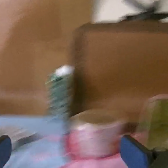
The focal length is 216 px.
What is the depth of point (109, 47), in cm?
51.2
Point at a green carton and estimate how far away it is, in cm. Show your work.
Pixel: (60, 90)
Endpoints: (59, 67), (59, 116)
Span in pixels = 116 - 67 = 49 px
True span ≈ 11.6 cm
Depth = focal length · true span / span in pixels = 216 · 11.6 / 49 = 51.1 cm
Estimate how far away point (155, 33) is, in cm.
48.8
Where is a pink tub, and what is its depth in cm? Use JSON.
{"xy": [95, 136], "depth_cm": 31.5}
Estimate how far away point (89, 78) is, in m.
0.535
